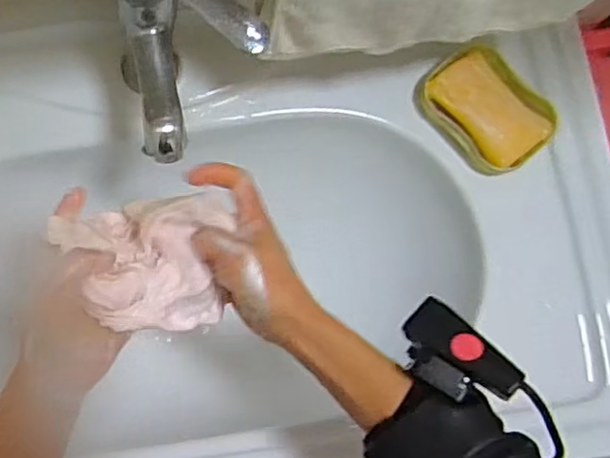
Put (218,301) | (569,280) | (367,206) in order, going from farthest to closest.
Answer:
(367,206) → (569,280) → (218,301)

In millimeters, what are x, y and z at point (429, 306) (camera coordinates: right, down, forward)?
(71, 49, 387)

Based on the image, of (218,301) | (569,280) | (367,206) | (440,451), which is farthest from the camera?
(367,206)

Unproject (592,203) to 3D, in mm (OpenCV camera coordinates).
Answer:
(247, -19, 614)

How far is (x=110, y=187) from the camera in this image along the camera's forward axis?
1.945 feet

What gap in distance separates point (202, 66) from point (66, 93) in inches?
5.31

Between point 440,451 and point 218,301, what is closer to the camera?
point 440,451

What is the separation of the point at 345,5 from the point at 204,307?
0.736 ft

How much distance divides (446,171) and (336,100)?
13.1 cm

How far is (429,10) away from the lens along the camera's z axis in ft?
1.54

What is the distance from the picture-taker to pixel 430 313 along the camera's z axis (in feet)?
1.26

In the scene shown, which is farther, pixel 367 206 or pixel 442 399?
pixel 367 206

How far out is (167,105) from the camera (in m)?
0.44

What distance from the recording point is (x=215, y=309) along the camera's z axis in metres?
0.42

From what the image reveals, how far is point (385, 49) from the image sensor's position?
1.657 feet

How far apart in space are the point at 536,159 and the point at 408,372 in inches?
12.53

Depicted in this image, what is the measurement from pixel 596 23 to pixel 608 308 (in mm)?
422

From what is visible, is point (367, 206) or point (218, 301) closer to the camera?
point (218, 301)

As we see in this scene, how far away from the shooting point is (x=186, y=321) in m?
0.41

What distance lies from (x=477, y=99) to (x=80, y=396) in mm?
443

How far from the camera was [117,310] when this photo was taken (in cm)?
38.5

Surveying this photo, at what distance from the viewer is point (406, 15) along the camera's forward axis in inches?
18.53

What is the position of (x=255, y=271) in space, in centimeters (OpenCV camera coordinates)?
(-3.4, 2.7, 37.9)
